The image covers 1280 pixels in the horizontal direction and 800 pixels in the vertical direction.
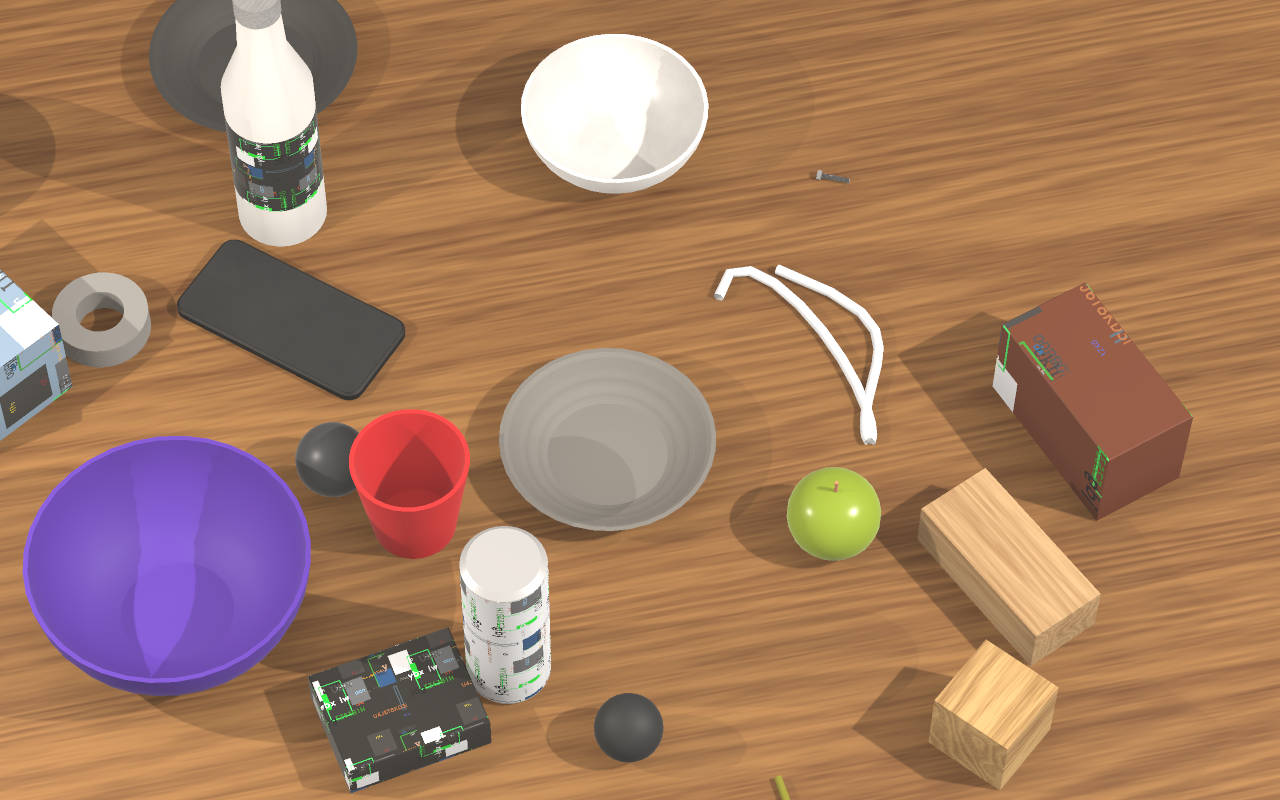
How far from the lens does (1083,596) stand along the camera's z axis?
235.4 cm

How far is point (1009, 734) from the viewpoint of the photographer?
2282 mm

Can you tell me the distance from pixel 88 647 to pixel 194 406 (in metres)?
0.20

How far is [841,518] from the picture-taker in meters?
2.37

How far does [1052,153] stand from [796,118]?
0.18 meters

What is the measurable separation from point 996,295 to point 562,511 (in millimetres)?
341

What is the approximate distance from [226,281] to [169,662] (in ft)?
0.95

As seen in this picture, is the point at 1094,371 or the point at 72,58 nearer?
the point at 1094,371

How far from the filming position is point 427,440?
7.864ft

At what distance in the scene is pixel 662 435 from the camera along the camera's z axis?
8.063 feet

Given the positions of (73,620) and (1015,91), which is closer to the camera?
(73,620)

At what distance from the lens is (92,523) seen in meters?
2.39

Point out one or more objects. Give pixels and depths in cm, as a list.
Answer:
- bowl [167, 564]: 240.2 cm
- ball [326, 459]: 239.8 cm

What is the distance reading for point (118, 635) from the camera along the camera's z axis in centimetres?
237.2

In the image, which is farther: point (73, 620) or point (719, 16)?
point (719, 16)

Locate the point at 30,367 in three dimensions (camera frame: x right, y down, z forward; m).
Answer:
(-0.392, -0.021, 2.427)

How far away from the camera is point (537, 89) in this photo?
2575mm

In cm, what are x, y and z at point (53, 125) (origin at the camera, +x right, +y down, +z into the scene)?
(-40.4, -18.9, 259.9)
